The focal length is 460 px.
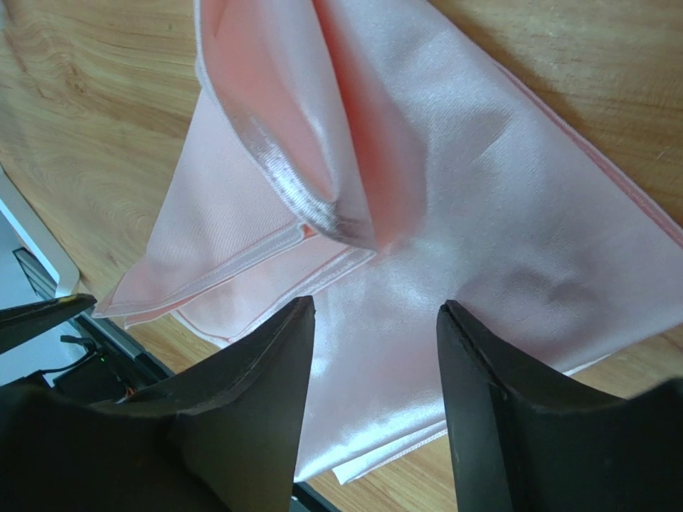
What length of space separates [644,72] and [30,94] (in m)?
0.407

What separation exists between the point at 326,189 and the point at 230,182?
74 millimetres

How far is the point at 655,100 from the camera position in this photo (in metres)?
0.093

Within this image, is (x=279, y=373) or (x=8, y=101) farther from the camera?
(x=8, y=101)

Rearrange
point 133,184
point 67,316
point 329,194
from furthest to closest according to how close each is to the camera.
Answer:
point 133,184 → point 67,316 → point 329,194

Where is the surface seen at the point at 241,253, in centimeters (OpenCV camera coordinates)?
(-4.6, -0.1, 22.0)

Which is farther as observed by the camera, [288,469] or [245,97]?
[245,97]

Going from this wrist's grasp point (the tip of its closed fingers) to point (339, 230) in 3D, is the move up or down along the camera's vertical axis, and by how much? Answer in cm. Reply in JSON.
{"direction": "up", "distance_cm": 2.5}

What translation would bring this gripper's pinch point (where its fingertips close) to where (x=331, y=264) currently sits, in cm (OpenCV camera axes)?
(-1.4, -1.3, 3.5)

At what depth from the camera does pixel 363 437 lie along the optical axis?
21.3cm

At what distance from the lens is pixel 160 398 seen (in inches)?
2.86

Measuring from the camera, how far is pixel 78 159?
35.6 cm

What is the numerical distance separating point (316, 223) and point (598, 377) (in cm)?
9.9

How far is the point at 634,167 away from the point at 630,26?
0.030 metres

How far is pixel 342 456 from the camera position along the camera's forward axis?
9.14 inches

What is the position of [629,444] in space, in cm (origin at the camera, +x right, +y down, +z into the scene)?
(2.6, 1.7, 3.9)

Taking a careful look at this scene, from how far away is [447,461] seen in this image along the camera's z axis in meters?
0.210

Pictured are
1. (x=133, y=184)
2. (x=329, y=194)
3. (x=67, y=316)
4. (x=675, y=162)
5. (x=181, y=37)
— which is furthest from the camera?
(x=133, y=184)

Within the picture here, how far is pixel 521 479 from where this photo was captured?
0.200 feet

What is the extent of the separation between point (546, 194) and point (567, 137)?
0.048 feet

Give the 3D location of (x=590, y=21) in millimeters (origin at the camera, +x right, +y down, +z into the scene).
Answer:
(54, -51, 94)

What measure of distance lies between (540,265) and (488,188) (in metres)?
0.026

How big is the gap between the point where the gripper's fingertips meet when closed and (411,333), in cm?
2.9

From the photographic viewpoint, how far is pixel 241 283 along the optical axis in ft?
0.787

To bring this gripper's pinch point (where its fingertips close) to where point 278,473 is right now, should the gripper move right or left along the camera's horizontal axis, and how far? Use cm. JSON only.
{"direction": "left", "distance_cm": 2.4}

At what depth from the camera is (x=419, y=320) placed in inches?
6.49

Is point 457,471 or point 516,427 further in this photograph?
point 457,471
